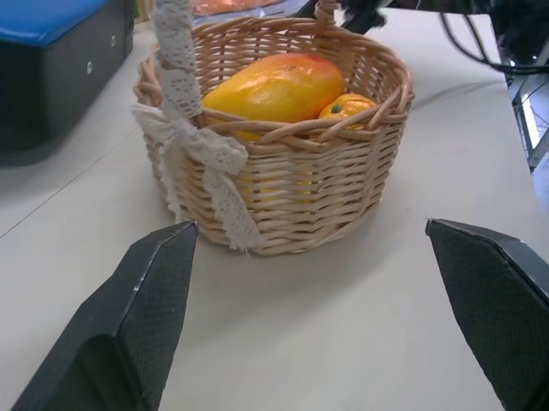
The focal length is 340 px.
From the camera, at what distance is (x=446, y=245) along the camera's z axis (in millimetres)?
92

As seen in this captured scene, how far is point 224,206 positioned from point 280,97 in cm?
7.9

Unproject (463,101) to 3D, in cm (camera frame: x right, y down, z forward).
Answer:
(23.1, -12.8, 40.7)

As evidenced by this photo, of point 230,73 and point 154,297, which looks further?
point 230,73

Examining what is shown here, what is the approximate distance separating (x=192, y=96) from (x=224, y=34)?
162mm

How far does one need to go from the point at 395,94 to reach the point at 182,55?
0.130 meters

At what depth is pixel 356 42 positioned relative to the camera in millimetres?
292

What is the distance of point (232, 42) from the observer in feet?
0.983

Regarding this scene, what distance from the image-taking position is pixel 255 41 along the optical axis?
0.309 metres

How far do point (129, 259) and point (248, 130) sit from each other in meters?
0.108

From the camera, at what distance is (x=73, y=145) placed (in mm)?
330

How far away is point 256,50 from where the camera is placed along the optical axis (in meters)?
0.313

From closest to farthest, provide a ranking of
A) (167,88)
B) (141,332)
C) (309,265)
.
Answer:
(141,332) < (167,88) < (309,265)

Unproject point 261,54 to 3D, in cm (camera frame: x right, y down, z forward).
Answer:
(-1.2, -14.4, 31.6)

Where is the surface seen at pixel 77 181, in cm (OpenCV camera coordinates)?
(-17.0, -2.1, 29.1)

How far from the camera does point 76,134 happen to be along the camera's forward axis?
34.6 cm

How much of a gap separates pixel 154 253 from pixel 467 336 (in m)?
0.076

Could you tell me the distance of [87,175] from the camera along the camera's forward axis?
29.8 cm

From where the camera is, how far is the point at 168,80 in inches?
6.23

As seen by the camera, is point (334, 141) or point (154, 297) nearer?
point (154, 297)

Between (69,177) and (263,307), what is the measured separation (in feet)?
0.703

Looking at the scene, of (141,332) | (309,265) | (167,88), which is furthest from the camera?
(309,265)
